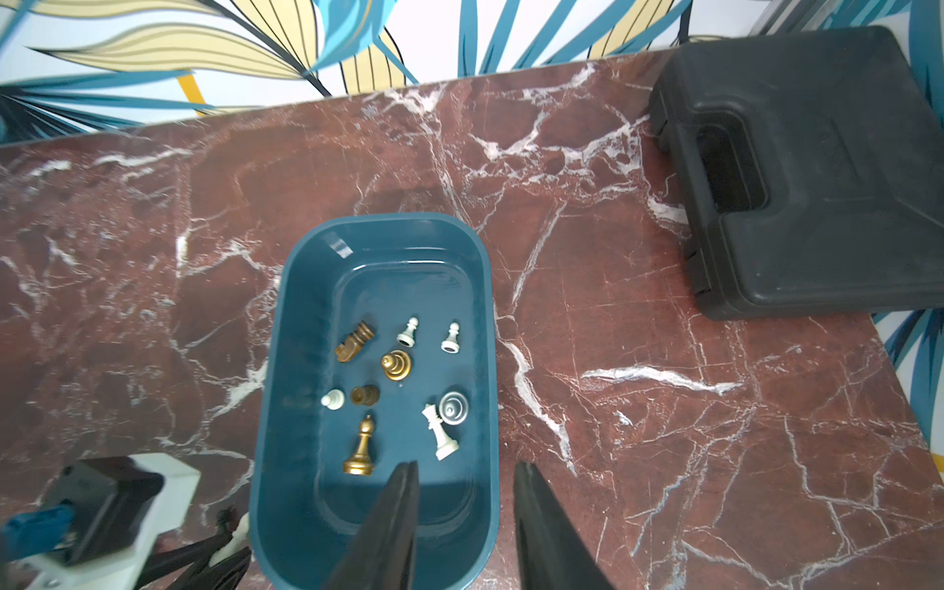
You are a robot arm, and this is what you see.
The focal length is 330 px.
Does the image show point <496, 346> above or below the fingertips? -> Above
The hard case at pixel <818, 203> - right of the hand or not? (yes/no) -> Yes
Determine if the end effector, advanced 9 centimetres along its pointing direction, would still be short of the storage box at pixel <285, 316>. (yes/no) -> Yes
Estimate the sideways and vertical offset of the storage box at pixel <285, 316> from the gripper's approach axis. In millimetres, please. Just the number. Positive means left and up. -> [141, -46]
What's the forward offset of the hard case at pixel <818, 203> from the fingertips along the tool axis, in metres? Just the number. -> 0.189
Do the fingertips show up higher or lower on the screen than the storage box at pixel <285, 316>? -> Lower
